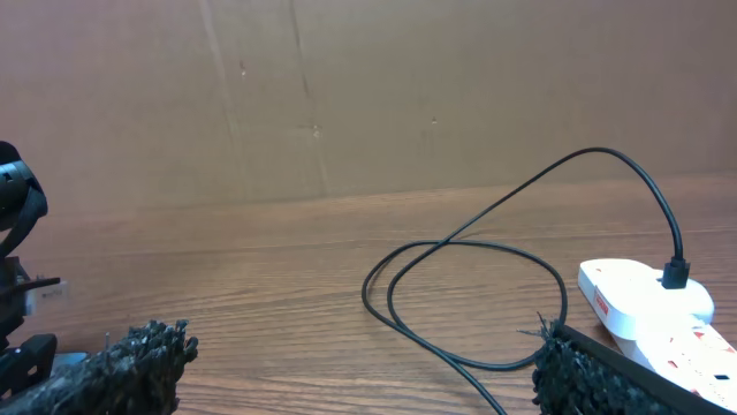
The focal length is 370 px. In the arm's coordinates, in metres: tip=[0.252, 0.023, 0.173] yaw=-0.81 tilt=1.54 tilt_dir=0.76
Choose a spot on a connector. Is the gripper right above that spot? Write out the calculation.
Connector: at (676, 270)
Where the gripper would land: below the picture
Gap right in the picture ≈ 0.224 m
Gap up in the picture ≈ 0.165 m
Picture right, in the arm's axes = (cos(yaw), sin(yaw)) = (cos(-0.81), sin(-0.81)) = (0.689, -0.724)
Picture up, in the arm's axes = (-sin(yaw), cos(yaw)) = (0.724, 0.689)
Move = gap right × picture right + gap up × picture up = 0.224 × (0.689, -0.724) + 0.165 × (0.724, 0.689) = (0.274, -0.048) m
Target = tip + move = (0.252, 0.023) + (0.274, -0.048) = (0.526, -0.025) m
Distance to move = √(0.274² + (-0.048)²) = 0.278 m
Lined up (within 0.02 m)? 0.278 ≥ 0.02, so no
